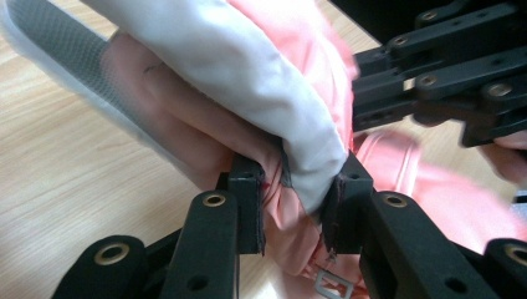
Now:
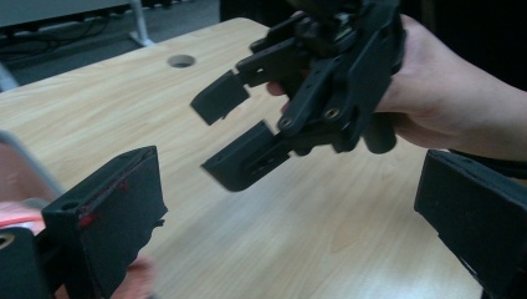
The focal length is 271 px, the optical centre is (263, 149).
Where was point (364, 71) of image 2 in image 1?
moved
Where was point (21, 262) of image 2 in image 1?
on the gripper
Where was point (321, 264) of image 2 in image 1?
out of view
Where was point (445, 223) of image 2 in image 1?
on the gripper
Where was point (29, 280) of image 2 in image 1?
on the gripper
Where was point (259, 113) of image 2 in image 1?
hidden
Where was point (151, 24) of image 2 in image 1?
out of view
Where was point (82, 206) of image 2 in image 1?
on the gripper
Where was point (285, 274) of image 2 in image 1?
out of view
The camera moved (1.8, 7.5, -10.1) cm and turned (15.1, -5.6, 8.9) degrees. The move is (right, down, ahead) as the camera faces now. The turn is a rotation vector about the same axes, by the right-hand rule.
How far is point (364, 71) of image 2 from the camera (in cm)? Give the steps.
Same point in image 1: it moved, so can't triangulate
Depth by eye ≈ 12.2 cm
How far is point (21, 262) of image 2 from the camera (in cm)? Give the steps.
Same point in image 1: it moves with the camera, so can't triangulate
Depth by eye ≈ 5.0 cm
